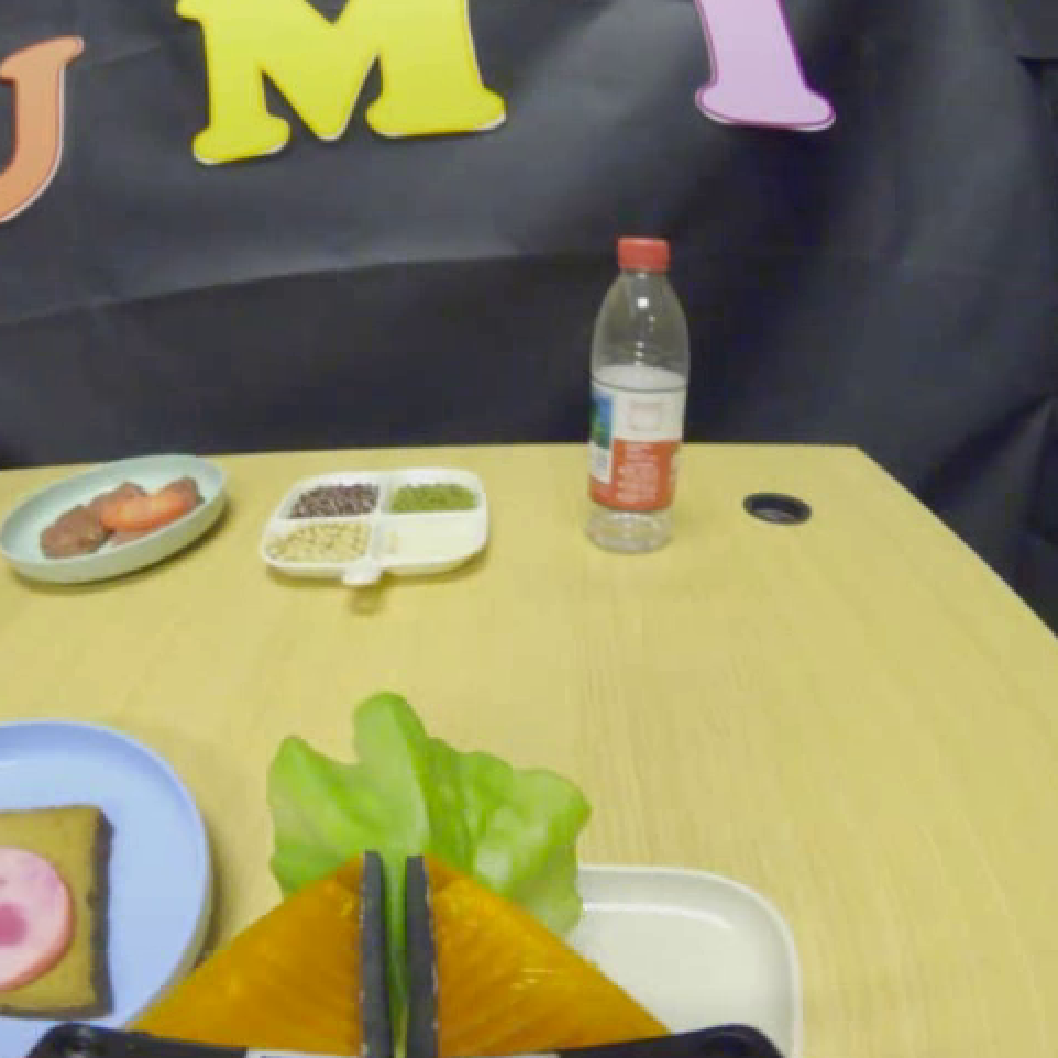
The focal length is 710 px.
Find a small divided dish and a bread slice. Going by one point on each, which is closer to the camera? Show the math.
Small divided dish: pixel (353, 542), depth ≈ 50.4 cm
Bread slice: pixel (60, 834), depth ≈ 24.4 cm
Compare the depths: 24.4 < 50.4
Closer to the camera: bread slice
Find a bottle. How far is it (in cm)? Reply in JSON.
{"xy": [636, 328], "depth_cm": 40.1}
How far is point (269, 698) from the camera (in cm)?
37.6
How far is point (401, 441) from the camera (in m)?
0.835
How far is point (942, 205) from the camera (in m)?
0.546
